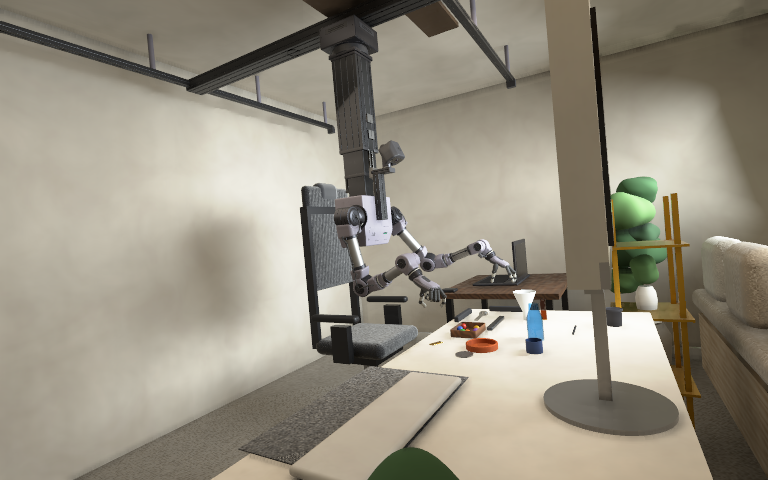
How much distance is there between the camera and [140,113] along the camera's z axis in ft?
8.857

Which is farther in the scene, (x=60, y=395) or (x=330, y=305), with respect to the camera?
(x=330, y=305)

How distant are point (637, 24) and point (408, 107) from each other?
2.175 m

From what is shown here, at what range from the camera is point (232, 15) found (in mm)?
2354

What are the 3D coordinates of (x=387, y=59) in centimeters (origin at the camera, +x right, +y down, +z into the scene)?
(2.8, -142.7, 313.4)

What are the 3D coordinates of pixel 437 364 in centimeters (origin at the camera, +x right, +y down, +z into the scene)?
(19.4, 45.2, 144.0)

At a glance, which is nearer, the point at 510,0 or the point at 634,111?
the point at 510,0

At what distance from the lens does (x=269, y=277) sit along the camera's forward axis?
11.808 feet

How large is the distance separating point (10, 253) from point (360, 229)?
1849 mm

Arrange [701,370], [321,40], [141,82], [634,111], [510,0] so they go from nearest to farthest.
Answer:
[321,40], [510,0], [141,82], [701,370], [634,111]

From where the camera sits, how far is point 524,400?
108.9 centimetres

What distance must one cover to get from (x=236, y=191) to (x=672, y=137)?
3627mm

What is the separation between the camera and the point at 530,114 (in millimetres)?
3767

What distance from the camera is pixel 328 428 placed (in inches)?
40.01

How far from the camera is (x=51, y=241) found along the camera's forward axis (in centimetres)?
222.5

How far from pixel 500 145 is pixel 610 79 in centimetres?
104.8

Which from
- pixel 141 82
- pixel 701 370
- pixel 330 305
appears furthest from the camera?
pixel 330 305

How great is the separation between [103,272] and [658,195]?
4147 millimetres

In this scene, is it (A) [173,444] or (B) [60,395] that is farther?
(A) [173,444]

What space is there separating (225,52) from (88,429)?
8.364 ft

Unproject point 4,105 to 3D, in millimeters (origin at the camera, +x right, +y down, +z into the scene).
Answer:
(-2002, -709, 2090)

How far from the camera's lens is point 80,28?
2.351 meters

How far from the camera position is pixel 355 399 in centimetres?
118.2
